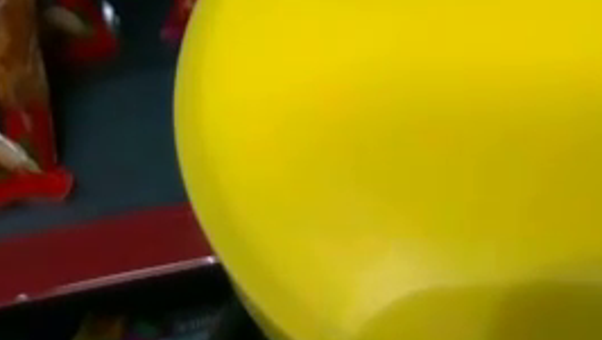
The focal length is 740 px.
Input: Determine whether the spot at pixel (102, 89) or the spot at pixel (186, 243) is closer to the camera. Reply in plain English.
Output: Comparing how far the spot at pixel (102, 89) and the spot at pixel (186, 243) are from the camera, the nearer is the spot at pixel (186, 243).
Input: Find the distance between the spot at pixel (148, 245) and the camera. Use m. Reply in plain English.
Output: The spot at pixel (148, 245) sits 0.449 m from the camera.
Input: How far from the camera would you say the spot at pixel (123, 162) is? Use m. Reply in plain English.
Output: The spot at pixel (123, 162) is at a depth of 0.486 m.
